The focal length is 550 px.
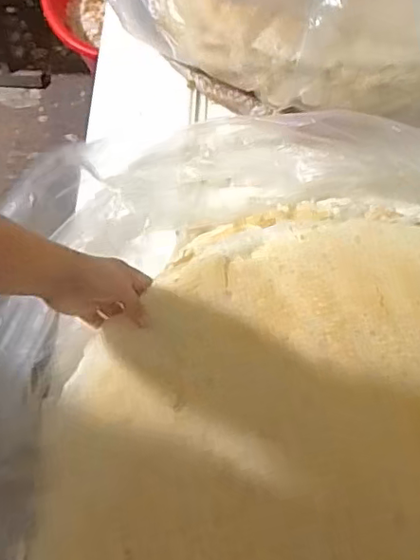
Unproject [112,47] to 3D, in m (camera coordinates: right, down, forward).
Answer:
(-0.129, -0.308, 0.684)

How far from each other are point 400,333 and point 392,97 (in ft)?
0.924

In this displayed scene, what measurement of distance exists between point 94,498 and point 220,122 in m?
0.414

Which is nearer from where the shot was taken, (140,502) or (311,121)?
(140,502)

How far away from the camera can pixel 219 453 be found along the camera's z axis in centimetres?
56.1

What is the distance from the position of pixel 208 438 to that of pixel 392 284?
0.227 m

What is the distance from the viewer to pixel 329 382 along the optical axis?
550mm

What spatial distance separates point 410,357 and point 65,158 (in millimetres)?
423

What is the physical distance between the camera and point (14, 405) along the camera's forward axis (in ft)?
2.105

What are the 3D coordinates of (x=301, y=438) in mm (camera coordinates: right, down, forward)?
(88, 138, 552)

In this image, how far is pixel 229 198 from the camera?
659mm

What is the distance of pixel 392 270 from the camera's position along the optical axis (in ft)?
1.748

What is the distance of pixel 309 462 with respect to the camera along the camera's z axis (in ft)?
1.802

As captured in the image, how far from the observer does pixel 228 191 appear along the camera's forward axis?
670 millimetres

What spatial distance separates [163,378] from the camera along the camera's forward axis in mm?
570

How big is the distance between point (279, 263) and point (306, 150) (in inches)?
7.16

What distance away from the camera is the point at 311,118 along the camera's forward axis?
62.1 cm

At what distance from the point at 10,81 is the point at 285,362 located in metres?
1.007

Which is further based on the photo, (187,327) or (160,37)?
(160,37)

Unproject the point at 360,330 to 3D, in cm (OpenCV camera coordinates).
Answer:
(14.6, 4.2, 54.3)
